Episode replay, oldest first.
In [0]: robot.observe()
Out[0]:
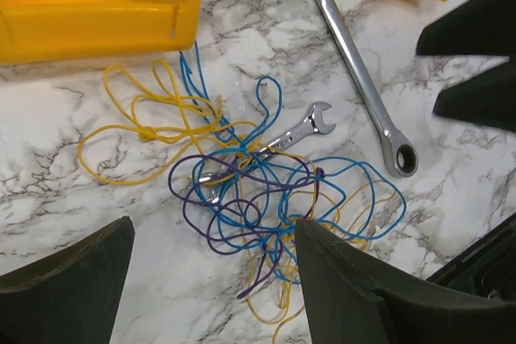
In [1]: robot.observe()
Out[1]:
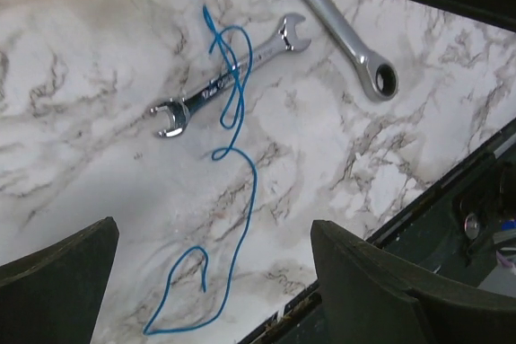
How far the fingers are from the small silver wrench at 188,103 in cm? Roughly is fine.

approx. 11 cm

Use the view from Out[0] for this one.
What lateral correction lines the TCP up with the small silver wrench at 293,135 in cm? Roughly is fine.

6 cm to the right

